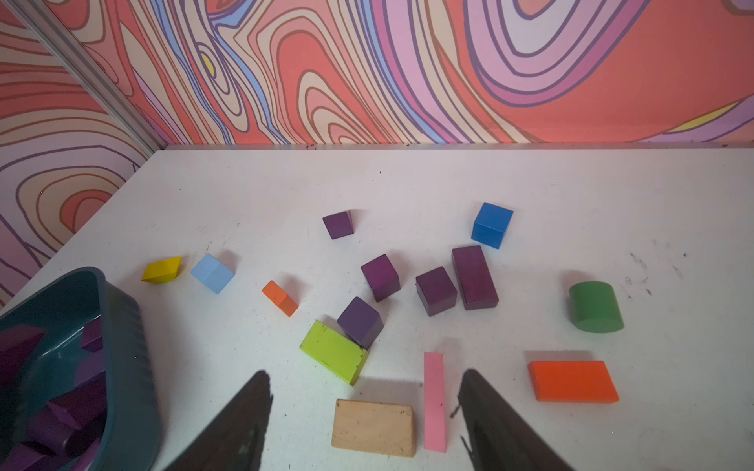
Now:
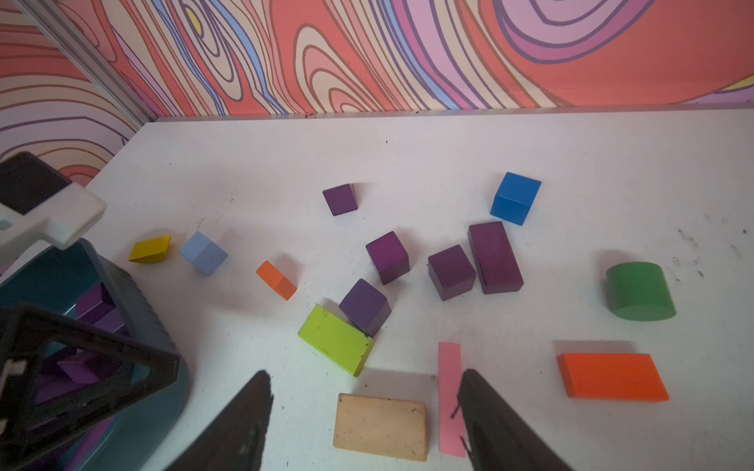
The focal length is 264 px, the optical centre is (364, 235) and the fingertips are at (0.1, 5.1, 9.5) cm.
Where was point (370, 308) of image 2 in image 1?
[364, 323]
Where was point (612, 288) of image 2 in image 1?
[574, 304]
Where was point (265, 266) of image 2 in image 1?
[270, 285]
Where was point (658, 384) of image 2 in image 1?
[611, 387]
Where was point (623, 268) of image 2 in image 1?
[582, 286]
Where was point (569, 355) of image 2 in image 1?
[537, 363]
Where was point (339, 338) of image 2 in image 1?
[337, 350]
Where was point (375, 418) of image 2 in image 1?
[369, 420]
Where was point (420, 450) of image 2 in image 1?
[407, 446]
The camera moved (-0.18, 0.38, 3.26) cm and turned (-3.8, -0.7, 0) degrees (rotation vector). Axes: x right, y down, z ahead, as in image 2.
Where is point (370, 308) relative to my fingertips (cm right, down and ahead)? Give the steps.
Same point in image 1: (364, 323)
Lens distortion: small
Without the rotation = (364, 323) rotated by (3.8, 0.7, 0) degrees = (367, 304)
Parallax in y = 304 - 308 = -4 px, too small to triangulate
Depth by eye ≈ 21.6 cm
Right of the camera ≈ 0.5 cm
Down from the camera ≈ 5.6 cm
Offset = (right, down, depth) - fingertips = (0.5, 5.6, 21.6) - (0.1, 5.1, 9.5) = (0.4, 0.5, 12.1) cm
Between the fingers? no
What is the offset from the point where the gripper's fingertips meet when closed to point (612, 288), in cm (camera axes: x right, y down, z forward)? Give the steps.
Same point in image 1: (574, 304)
Lens distortion: small
Without the rotation = (574, 304) rotated by (3.8, 0.7, 0) degrees = (576, 286)
Parallax in x = 576 - 612 = -36 px
Pixels from centre = 576 - 364 = 212 px
Depth = (focal length × move right - pixels from centre × move ahead) / parallax = (264 × (-0.18) - 212 × 3.26) / (-36) = (-47.52 - 691.12) / (-36) = -738.64 / (-36) = 20.5 cm
Right of the camera ≈ 19.4 cm
Down from the camera ≈ 3.9 cm
Offset = (right, down, depth) - fingertips = (19.4, 3.9, 20.5) - (0.1, 5.1, 9.5) = (19.3, -1.2, 11.0) cm
Between the fingers? no
